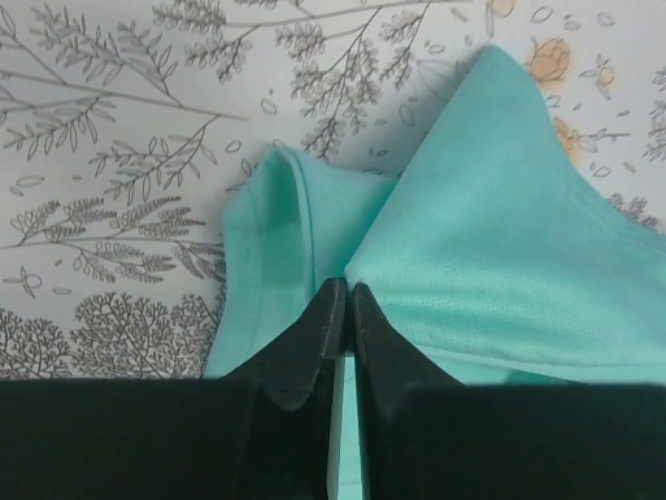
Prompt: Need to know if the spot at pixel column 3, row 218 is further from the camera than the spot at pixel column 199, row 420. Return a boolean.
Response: true

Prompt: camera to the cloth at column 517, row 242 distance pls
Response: It's about 201 mm away.

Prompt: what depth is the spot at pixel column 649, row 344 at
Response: Depth: 226 mm.

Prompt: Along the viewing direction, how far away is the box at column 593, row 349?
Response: I don't see any box in this image.

